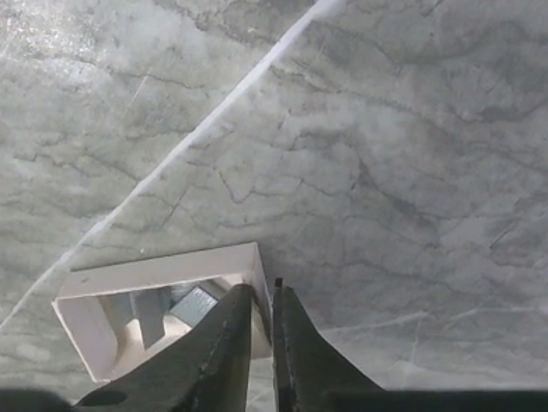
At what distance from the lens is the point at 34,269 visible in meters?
0.15

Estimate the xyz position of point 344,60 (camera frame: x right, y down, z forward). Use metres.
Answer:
(0.016, -0.032, 0.124)

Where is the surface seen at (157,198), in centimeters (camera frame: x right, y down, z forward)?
(-2.9, -0.2, 14.0)

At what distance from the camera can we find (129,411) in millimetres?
68

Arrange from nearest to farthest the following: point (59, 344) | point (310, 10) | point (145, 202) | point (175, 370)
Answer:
1. point (175, 370)
2. point (310, 10)
3. point (145, 202)
4. point (59, 344)

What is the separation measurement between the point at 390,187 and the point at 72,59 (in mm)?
80

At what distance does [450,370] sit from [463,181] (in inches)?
2.63

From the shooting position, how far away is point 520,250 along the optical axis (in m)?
0.15

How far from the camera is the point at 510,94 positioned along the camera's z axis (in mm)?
127

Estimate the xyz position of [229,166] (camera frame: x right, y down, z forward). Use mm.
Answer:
(-11, -10, 136)

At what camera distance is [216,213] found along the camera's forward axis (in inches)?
5.61

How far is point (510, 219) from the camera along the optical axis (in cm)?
14.3

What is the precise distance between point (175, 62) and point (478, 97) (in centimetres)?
6.9

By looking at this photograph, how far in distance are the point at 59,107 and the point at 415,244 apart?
3.76 inches

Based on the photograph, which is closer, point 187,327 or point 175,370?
point 175,370

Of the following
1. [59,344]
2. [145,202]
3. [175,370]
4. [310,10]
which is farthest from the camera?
[59,344]

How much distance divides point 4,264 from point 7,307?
15 mm

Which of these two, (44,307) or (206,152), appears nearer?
(206,152)

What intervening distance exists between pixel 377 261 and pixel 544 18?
70 millimetres

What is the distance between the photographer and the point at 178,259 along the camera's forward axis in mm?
146

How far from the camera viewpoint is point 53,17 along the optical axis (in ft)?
0.39

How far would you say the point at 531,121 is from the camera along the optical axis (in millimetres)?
130
